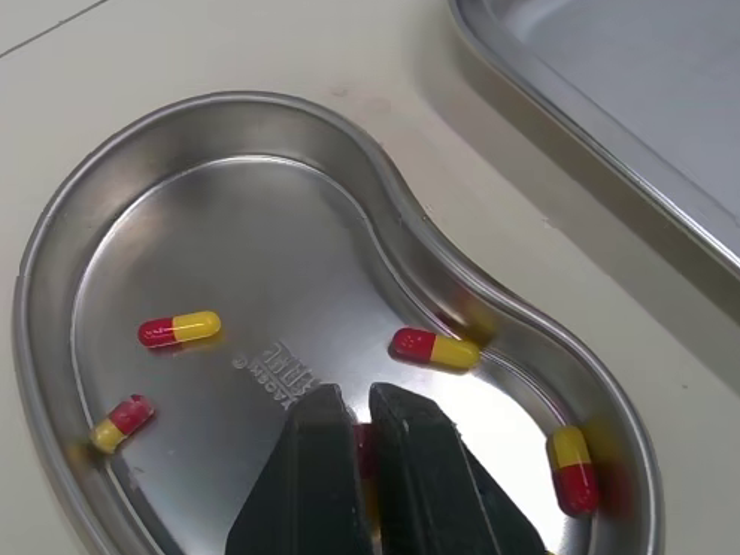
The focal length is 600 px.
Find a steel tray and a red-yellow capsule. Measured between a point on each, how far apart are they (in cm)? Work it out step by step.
Steel tray: pixel (248, 206), depth ~ 18.3 cm
Red-yellow capsule: pixel (194, 325), depth ~ 16.7 cm
Difference across the image ~ 4.0 cm
Depth difference = 18.3 - 16.7 = 1.6 cm
Straight-line distance = sqrt(difference across the image**2 + depth difference**2) = sqrt(4.0**2 + 1.6**2) = 4.3 cm
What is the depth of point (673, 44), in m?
0.198
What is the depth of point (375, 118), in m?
0.198
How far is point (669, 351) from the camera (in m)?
0.158
